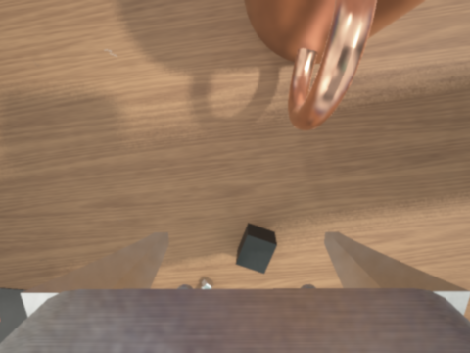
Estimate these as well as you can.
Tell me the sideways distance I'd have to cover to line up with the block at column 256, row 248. 0.006 m right
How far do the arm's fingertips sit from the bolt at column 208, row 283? 0.071 m
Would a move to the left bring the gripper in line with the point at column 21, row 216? yes
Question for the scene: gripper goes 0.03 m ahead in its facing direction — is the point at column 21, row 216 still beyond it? yes
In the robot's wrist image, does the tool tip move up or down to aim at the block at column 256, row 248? down
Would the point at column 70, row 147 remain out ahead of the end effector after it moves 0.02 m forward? yes
